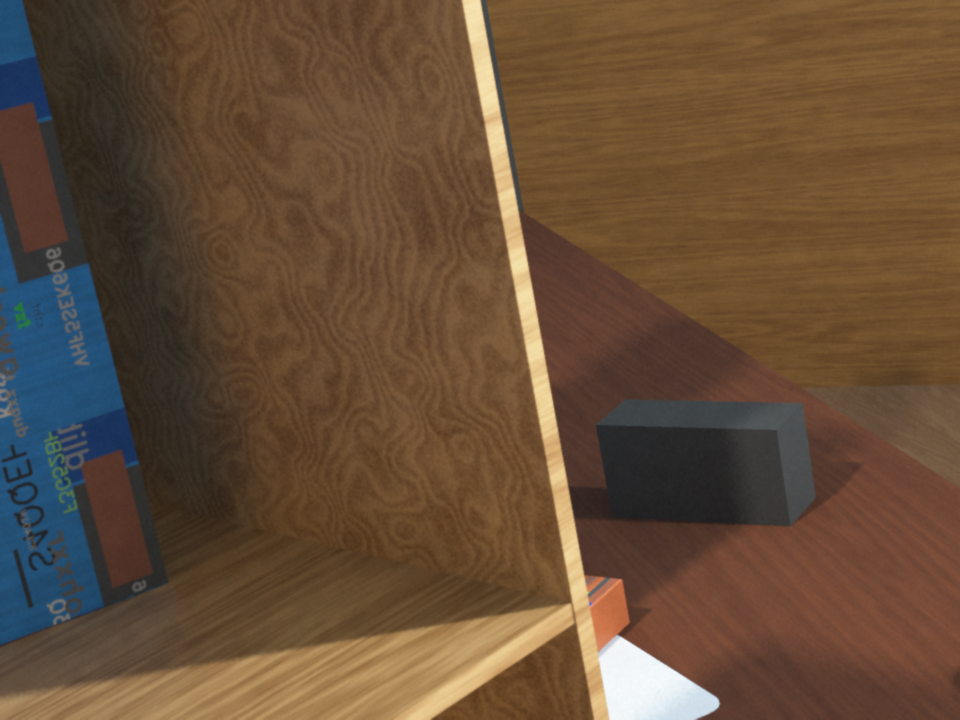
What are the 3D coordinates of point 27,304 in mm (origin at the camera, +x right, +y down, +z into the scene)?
(-132, -16, 580)

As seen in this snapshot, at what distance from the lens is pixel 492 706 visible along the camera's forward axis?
1.956 ft

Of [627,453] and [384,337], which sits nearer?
[384,337]

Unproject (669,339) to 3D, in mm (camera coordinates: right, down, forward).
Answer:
(146, -16, 1531)

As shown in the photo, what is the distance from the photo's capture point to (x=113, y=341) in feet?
2.199

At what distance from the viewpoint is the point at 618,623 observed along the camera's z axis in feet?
3.511

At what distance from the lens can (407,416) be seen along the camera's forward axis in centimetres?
57.6

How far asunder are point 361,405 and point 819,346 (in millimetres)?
3532

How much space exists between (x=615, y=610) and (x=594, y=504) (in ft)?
0.614

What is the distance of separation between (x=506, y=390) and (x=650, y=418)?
0.666 metres

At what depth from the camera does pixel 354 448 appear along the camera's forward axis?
0.599 metres

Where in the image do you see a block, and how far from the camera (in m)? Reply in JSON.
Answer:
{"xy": [707, 461], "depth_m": 1.176}

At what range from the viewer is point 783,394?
1373mm

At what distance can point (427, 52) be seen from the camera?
1.697 feet

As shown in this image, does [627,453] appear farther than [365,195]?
Yes

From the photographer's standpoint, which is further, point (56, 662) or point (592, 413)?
point (592, 413)

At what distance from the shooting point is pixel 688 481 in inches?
46.78

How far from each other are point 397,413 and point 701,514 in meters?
0.638
